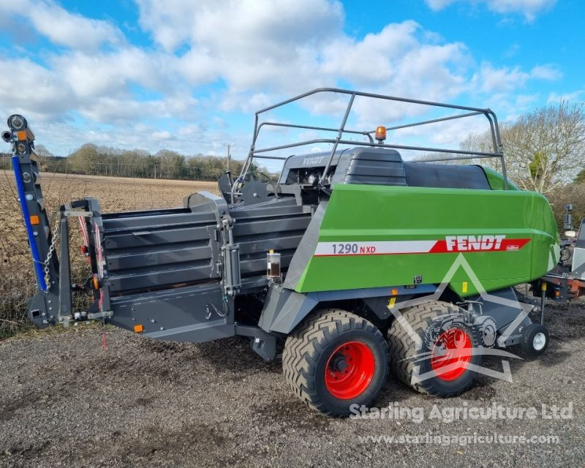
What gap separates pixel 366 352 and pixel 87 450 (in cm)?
225

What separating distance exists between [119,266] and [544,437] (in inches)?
140

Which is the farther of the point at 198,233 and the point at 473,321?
the point at 473,321

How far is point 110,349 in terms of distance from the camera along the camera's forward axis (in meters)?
4.88

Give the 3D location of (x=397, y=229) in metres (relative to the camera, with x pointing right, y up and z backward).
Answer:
(0.90, 0.04, -3.61)

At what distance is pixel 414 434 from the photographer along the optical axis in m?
3.34

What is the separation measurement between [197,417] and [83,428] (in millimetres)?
876

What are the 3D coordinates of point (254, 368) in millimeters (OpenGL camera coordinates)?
(-403, -1408, -4438)

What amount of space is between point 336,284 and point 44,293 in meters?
2.20

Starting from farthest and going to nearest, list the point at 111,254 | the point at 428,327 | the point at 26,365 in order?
1. the point at 26,365
2. the point at 428,327
3. the point at 111,254

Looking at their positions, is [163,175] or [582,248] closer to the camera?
[582,248]

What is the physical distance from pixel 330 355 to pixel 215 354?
1.81m

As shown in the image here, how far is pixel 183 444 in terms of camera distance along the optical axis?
3135mm

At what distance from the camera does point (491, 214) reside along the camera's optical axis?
408 cm

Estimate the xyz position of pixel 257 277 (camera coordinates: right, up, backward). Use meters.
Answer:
(-0.31, -0.38, -3.64)

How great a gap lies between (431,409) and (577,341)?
3031 millimetres

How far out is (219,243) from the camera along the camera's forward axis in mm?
3459

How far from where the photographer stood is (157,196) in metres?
17.0

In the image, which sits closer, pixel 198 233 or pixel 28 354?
pixel 198 233

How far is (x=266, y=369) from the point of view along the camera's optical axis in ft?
14.4

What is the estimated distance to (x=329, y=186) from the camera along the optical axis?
133 inches

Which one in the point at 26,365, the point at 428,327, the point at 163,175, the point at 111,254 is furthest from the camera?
the point at 163,175

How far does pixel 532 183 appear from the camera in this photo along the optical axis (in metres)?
17.3
